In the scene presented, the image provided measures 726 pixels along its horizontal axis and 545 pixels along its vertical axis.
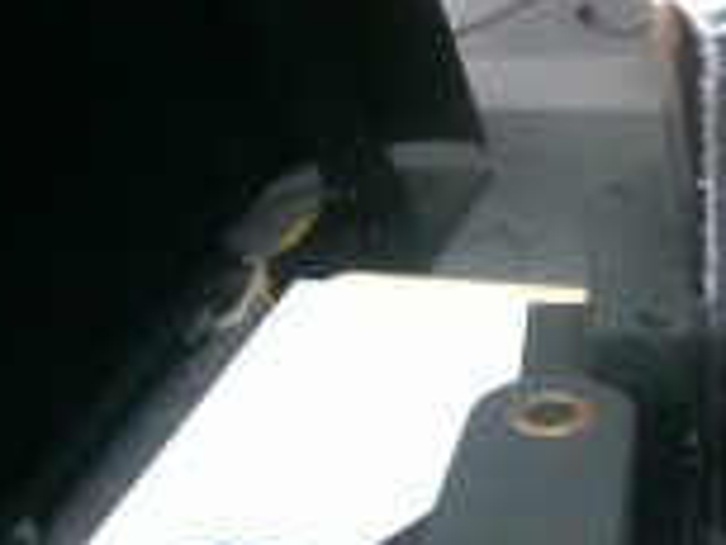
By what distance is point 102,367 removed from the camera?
157.3 centimetres

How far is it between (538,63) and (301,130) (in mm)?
562

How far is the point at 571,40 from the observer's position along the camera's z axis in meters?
2.039

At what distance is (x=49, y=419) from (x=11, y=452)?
0.065m

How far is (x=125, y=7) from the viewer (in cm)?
152.2

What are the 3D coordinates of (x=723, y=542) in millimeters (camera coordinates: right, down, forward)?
(31, 23, 86)

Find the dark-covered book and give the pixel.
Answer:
(714, 82)

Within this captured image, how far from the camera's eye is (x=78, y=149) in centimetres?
149.8

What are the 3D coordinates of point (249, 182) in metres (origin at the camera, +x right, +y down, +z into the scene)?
(-0.178, -0.153, 1.794)

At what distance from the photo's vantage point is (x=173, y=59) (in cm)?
160.3

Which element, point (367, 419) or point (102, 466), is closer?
point (367, 419)

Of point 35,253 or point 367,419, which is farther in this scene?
point 35,253

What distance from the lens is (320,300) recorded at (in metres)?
0.609

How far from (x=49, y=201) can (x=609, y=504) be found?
1.473m

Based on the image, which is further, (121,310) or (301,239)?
(301,239)

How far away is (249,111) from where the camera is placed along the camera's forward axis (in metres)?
1.758

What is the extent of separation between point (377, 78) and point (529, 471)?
1.600 metres

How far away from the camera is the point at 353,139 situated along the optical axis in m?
1.705
